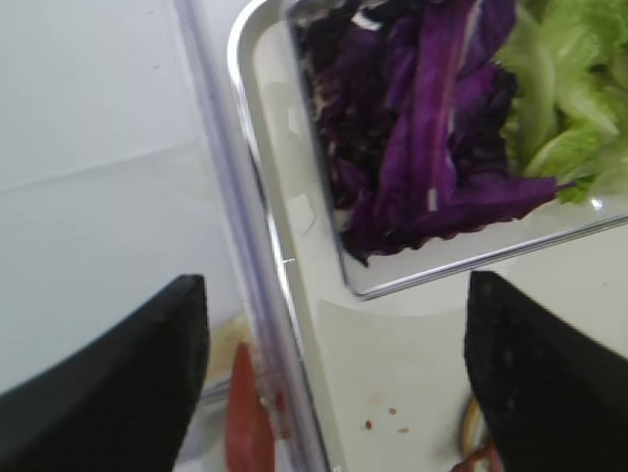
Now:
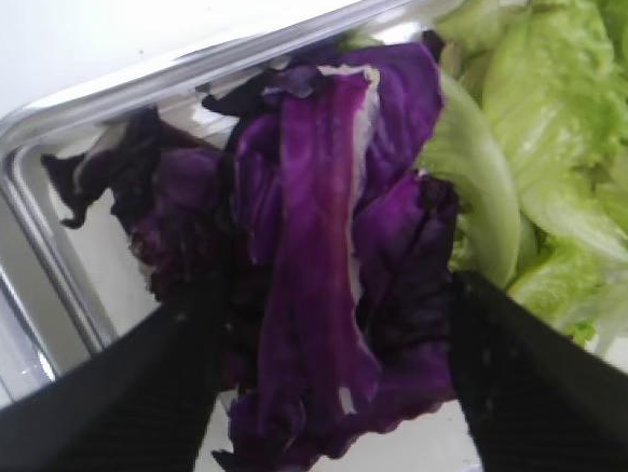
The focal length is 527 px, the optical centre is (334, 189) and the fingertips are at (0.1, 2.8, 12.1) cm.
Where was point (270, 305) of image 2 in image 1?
[396, 129]
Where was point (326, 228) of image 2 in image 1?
[441, 80]
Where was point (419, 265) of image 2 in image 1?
[487, 120]
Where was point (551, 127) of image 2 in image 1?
[580, 40]
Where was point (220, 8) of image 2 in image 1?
out of view
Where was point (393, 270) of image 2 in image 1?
[471, 122]
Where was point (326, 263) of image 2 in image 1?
[438, 103]
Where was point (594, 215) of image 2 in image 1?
[598, 103]
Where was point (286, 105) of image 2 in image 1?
[426, 6]
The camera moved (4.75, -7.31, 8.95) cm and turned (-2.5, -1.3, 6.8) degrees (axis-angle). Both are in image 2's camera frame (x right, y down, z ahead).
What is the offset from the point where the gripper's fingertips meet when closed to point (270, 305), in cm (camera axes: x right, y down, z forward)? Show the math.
Match in image 1: (396, 129)
Lens distortion: small
Corrected for the turn = (396, 129) rotated by (2.5, 1.3, -6.8) degrees = (400, 98)
Parallax in y = 98 - 305 = -207 px
Pixels from centre = 98 - 189 = -91 px
Depth = (focal length * move down - pixels from centre * move ahead) / parallax = (527 * (-7.31) - (-91) * 8.95) / (-207) = (-3852.37 - (-814.45)) / (-207) = -3037.92 / (-207) = 14.7 cm
Right of the camera = (x - centre x) * depth / focal length = (270 - 334) * 14.7 / 527 = -1.8 cm
Down from the camera = (y - centre y) * depth / focal length = (305 - 189) * 14.7 / 527 = 3.2 cm
From the fingertips = (right, down, depth) - fingertips = (-1.8, 3.2, 14.7) - (0.1, 2.8, 12.1) = (-1.9, 0.4, 2.6) cm
Between the fingers? no
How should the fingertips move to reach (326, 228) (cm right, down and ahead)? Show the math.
Match in image 1: (441, 80)
Lens distortion: small
Corrected for the turn = (441, 80) rotated by (2.5, 1.3, -6.8) degrees = (439, 42)
Parallax in y = 42 - 228 = -186 px
Pixels from centre = 42 - 189 = -147 px
Depth = (focal length * move down - pixels from centre * move ahead) / parallax = (527 * (-7.31) - (-147) * 8.95) / (-186) = (-3852.37 - (-1315.65)) / (-186) = -2536.72 / (-186) = 13.6 cm
Right of the camera = (x - centre x) * depth / focal length = (326 - 334) * 13.6 / 527 = -0.2 cm
Down from the camera = (y - centre y) * depth / focal length = (228 - 189) * 13.6 / 527 = 1.0 cm
From the fingertips = (right, down, depth) - fingertips = (-0.2, 1.0, 13.6) - (0.1, 2.8, 12.1) = (-0.3, -1.8, 1.5) cm
Between the fingers? no
